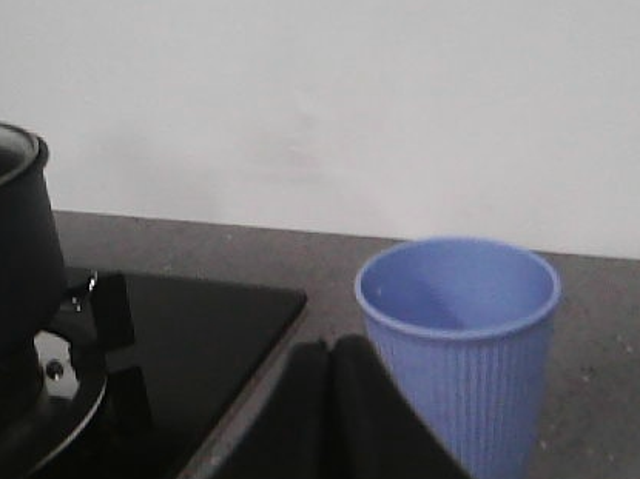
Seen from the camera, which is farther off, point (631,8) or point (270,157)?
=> Point (270,157)
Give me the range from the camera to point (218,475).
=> ~0.072 m
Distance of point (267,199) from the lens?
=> ~0.614 m
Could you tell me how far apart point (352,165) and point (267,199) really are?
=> ~0.083 m
